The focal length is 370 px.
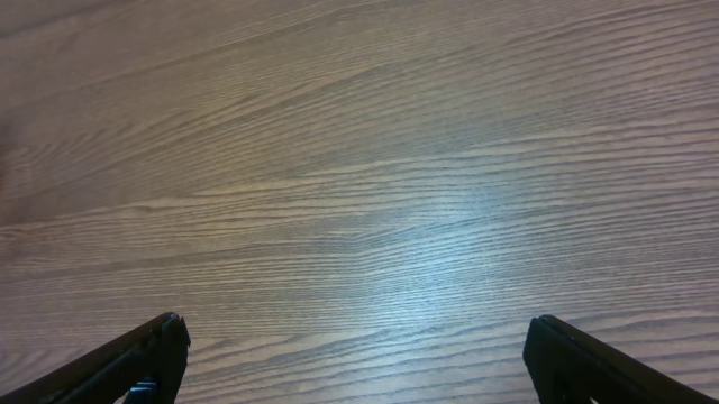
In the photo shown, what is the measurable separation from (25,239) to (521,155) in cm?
60.8

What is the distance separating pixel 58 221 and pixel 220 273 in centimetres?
26.2

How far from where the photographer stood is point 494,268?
31.2cm

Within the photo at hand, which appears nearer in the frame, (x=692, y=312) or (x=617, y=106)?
(x=692, y=312)

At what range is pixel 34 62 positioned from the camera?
0.603 metres

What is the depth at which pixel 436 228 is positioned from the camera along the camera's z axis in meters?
0.336

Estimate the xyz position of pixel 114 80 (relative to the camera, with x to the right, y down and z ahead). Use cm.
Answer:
(-35.7, -17.7, 53.2)

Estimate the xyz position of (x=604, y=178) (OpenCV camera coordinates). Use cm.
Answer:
(21.5, -1.9, 31.2)

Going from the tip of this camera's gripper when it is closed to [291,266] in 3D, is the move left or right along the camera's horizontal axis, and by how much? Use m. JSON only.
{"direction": "left", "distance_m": 0.064}

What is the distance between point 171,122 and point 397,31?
1.008ft

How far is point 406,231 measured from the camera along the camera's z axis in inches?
13.49

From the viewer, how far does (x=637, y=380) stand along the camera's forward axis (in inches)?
2.37

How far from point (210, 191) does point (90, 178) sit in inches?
7.62

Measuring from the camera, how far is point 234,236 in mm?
390

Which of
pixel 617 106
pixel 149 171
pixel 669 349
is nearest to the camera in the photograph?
pixel 669 349

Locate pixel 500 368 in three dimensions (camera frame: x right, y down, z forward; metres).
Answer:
(0.114, 0.133, 0.286)

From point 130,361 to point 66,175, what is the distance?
549 mm

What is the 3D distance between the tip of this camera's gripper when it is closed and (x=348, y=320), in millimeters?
246

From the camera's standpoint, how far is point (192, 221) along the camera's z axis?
1.347 feet

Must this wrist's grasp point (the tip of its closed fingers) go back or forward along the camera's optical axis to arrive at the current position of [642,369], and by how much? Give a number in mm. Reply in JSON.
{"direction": "back", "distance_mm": 31}

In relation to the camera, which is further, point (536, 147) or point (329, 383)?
point (536, 147)

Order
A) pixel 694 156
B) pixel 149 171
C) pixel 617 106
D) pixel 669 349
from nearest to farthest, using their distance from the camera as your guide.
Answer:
pixel 669 349, pixel 694 156, pixel 617 106, pixel 149 171

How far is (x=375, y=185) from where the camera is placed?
367mm

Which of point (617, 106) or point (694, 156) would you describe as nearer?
point (694, 156)

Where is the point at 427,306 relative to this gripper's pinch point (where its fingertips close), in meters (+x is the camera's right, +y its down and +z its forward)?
(0.062, 0.058, 0.221)

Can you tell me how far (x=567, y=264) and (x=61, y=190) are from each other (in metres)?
0.603

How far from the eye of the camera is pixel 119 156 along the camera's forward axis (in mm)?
475
